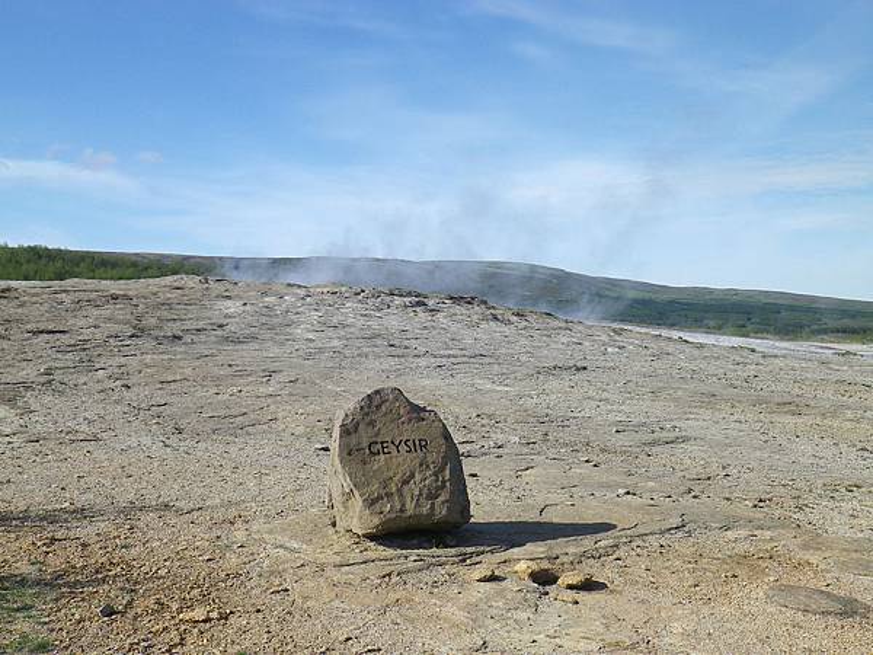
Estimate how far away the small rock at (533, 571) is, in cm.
602.0
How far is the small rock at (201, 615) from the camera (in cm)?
530.1
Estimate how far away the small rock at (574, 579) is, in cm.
589.5
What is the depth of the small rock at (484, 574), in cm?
601.6
